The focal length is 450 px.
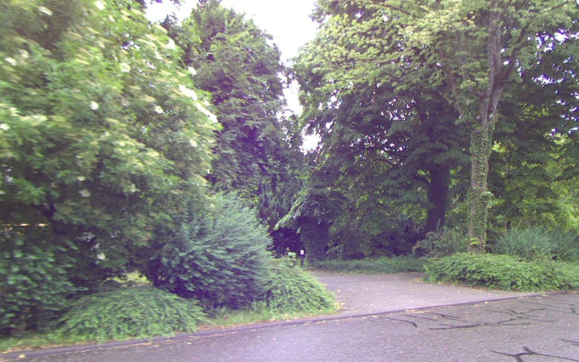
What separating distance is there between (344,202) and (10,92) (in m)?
19.2

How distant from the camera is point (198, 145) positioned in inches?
285

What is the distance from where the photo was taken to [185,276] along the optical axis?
24.1ft

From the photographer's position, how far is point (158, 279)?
8160 mm

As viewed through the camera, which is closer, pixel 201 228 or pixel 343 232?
pixel 201 228

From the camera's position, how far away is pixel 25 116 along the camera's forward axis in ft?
17.9

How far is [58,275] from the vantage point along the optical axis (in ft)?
20.3

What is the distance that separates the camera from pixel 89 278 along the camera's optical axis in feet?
26.4

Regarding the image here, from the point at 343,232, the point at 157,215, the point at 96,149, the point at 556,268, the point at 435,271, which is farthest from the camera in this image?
the point at 343,232

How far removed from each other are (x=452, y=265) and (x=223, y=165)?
7495mm

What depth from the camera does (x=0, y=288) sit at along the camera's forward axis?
578cm

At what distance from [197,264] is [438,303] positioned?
16.9 ft

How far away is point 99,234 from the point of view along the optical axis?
6.71 meters

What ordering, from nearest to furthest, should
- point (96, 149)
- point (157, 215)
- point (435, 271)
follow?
point (96, 149), point (157, 215), point (435, 271)

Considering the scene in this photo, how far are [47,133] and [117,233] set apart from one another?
2006mm

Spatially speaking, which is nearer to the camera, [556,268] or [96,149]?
[96,149]

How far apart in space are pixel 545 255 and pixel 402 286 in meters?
4.67

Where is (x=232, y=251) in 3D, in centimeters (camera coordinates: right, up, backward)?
(-99, -117, -770)

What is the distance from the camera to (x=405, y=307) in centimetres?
880

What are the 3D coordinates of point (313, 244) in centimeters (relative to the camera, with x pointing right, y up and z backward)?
(101, -269, -1984)

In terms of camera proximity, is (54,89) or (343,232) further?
(343,232)

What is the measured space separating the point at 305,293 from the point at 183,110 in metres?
4.16

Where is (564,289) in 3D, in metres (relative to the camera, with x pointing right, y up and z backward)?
(7.31, -2.80, -12.38)
